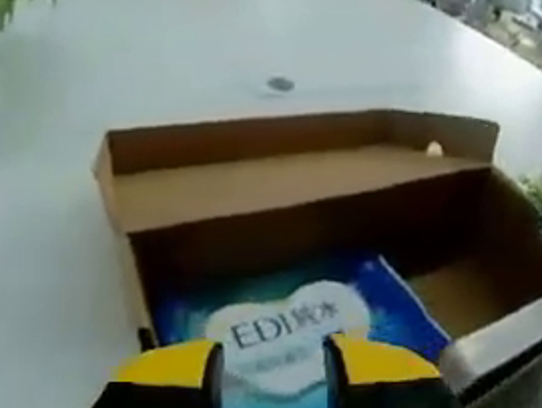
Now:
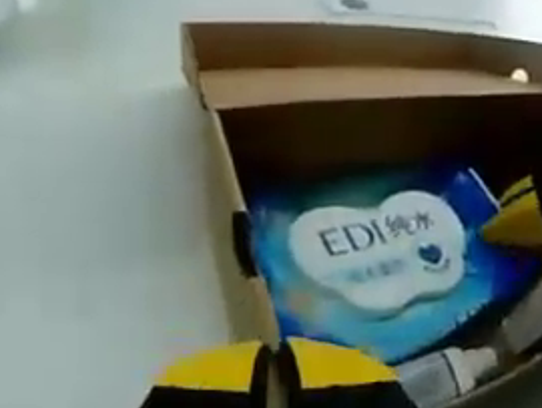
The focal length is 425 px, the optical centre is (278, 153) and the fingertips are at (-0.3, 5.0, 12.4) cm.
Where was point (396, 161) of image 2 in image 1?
[308, 254]
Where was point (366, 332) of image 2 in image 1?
out of view
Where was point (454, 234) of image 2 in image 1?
[359, 319]
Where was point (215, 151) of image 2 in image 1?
[126, 270]
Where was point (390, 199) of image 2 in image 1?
[299, 291]
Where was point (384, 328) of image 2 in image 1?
out of view
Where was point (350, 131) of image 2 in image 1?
[252, 238]
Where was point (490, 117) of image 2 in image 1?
[399, 203]
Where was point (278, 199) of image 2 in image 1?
[194, 297]
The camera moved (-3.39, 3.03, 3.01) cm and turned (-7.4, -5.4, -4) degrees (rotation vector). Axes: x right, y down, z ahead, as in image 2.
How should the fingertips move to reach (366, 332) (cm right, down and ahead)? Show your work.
In image 1: out of view, so can't triangulate
Depth ~ 18.6 cm
Right of the camera ~ 4.2 cm
Down from the camera ~ 8.5 cm
Offset = (right, down, depth) - fingertips = (4.2, 8.5, 18.6) - (-0.3, 5.0, 12.4) = (4.5, 3.5, 6.2) cm
Would closing now pinch that exact spot? no
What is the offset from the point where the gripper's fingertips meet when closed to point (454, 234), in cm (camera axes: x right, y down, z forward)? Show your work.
In image 1: (359, 319)
Lens distortion: too large to triangulate
Depth ~ 23.8 cm
Right of the camera ~ 10.6 cm
Down from the camera ~ 4.9 cm
Offset = (right, down, depth) - fingertips = (10.6, 4.9, 23.8) - (-0.3, 5.0, 12.4) = (10.9, -0.1, 11.4) cm
Would closing now pinch that exact spot? no
